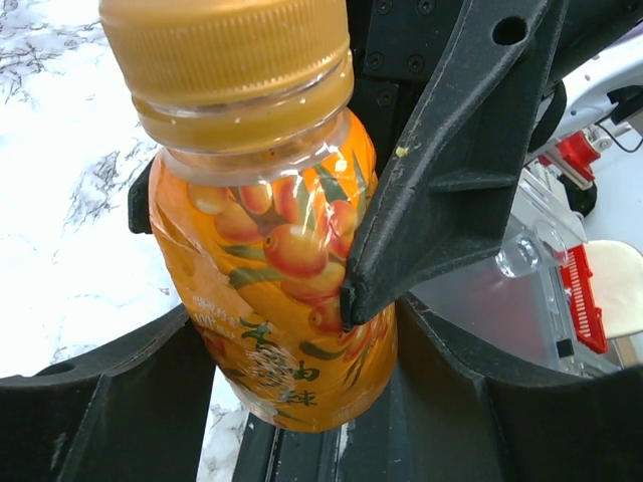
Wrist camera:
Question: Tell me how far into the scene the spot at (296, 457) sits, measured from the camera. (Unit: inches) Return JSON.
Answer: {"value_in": 14.0}

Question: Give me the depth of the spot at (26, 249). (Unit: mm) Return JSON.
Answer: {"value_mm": 306}

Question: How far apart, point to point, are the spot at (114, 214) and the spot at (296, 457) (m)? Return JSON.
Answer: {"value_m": 0.278}

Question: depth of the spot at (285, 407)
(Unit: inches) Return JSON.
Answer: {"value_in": 4.5}

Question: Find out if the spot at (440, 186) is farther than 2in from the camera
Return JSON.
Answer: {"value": true}

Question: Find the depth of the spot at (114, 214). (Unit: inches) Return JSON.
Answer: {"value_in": 14.2}

